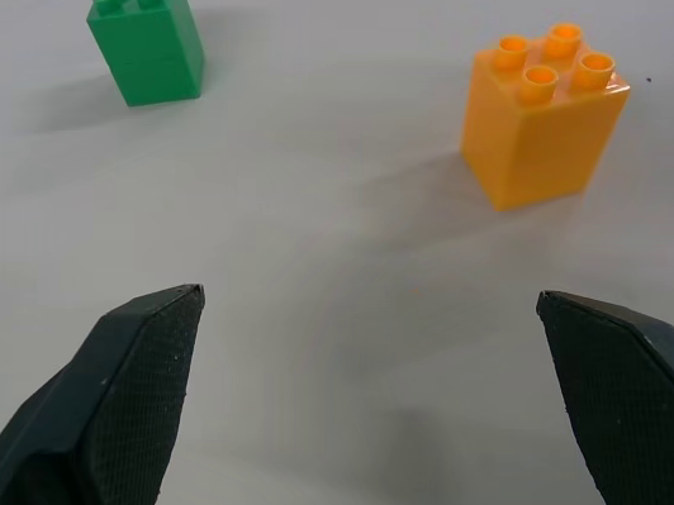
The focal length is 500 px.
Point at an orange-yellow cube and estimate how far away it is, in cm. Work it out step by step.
Position in the image: (544, 114)
Edge pixels: (462, 135), (629, 93)
Size in the image = √((629 − 462)² + (135 − 93)²) = 172 px
True size ≈ 5.3 cm
Distance = focal length × true size / size in the image = 500 × 5.3 / 172 = 15.4 cm
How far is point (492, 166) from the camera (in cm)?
16.4
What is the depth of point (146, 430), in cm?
7.2
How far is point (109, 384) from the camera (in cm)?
6.3
